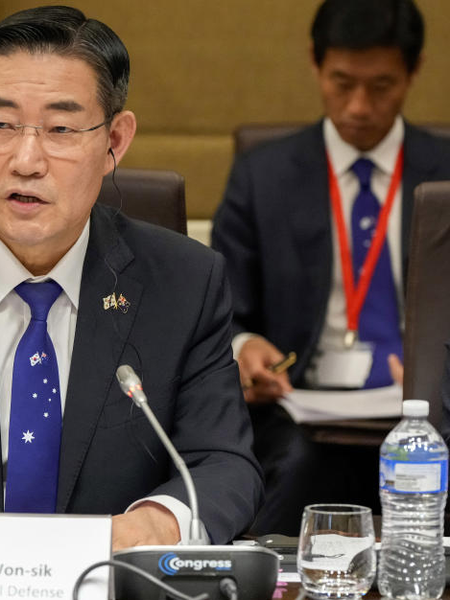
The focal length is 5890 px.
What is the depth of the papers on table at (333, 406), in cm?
698.6
